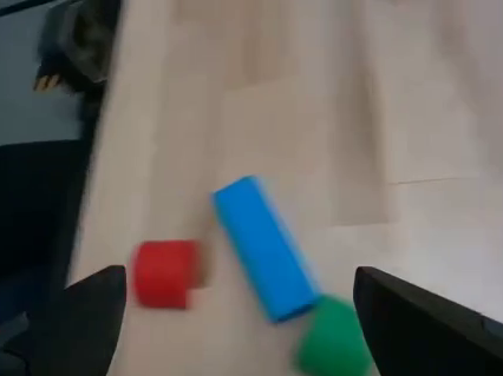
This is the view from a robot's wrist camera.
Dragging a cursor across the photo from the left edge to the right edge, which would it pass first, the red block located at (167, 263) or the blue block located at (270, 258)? the red block
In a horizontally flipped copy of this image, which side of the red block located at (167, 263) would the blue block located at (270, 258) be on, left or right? left
